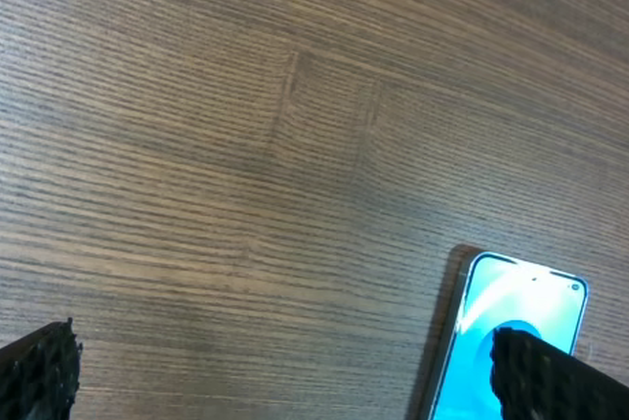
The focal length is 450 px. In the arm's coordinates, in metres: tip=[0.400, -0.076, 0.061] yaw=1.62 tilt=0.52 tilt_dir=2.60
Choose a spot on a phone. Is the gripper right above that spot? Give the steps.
Phone: pixel (513, 293)
Spot straight below the gripper: (230, 275)
Offset right in the picture ≈ 0.126 m
Offset up in the picture ≈ -0.014 m
Picture right, in the arm's axes = (cos(yaw), sin(yaw)) = (cos(1.62), sin(1.62)) = (-0.049, 0.999)
Picture up, in the arm's axes = (-sin(yaw), cos(yaw)) = (-0.999, -0.049)
Move = offset right × picture right + offset up × picture up = 0.126 × (-0.049, 0.999) + (-0.014) × (-0.999, -0.049) = (0.008, 0.127) m
New position = tip + move = (0.400, -0.076) + (0.008, 0.127) = (0.408, 0.051) m
Distance to move = √(0.008² + 0.127²) = 0.127 m
Lined up (within 0.02 m)? 0.127 ≥ 0.02, so no
